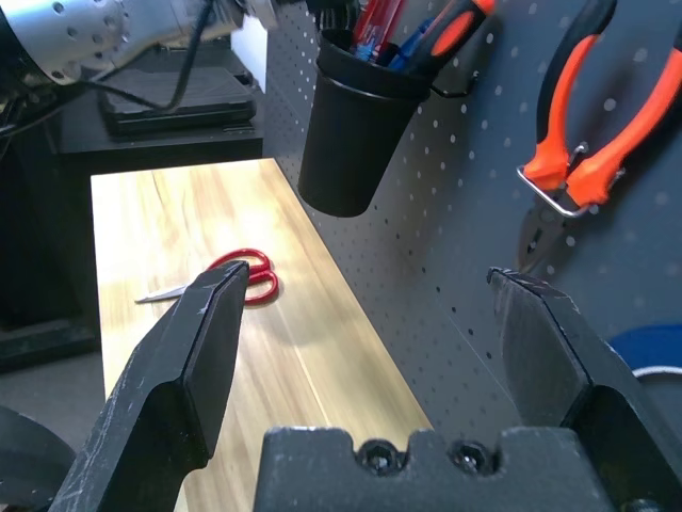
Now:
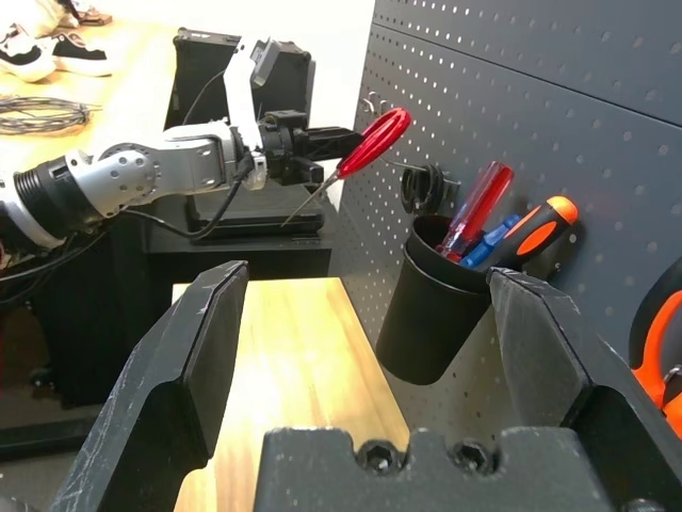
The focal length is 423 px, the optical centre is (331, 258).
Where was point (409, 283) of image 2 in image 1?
[324, 100]
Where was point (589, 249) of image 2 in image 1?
[505, 44]
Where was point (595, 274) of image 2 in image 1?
[510, 71]
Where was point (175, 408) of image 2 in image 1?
on the gripper
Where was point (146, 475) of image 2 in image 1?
on the gripper
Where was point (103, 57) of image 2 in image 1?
out of view
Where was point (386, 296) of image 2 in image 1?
hidden
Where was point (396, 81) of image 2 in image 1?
out of view
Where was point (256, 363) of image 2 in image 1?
[191, 242]
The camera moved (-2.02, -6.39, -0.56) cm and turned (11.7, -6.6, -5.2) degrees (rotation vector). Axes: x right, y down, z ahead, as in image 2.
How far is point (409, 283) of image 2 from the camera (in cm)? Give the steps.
Same point in image 1: (324, 100)
Lens distortion: small
With the camera's turn undone = (324, 100) rotated by (-11.7, 6.6, 5.2) degrees = (382, 194)
Shift in y = 194 − 283 = -89 px
Pixels from centre = 194 − 258 = -64 px
Depth = (focal length × move down − pixels from centre × move ahead) ÷ shift = (423 × (-6.39) − (-64) × (-0.56)) ÷ (-89) = (-2702.97 − 35.84) ÷ (-89) = -2738.81 ÷ (-89) = 30.8 cm
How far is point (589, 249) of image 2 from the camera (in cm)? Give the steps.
Same point in image 1: (505, 44)
Lens distortion: small
With the camera's turn undone = (505, 44) rotated by (-11.7, 6.6, 5.2) degrees = (564, 153)
Shift in y = 153 − 249 = -96 px
Pixels from centre = 153 − 258 = -105 px
Depth = (focal length × move down − pixels from centre × move ahead) ÷ shift = (423 × (-6.39) − (-105) × (-0.56)) ÷ (-96) = (-2702.97 − 58.8) ÷ (-96) = -2761.77 ÷ (-96) = 28.8 cm
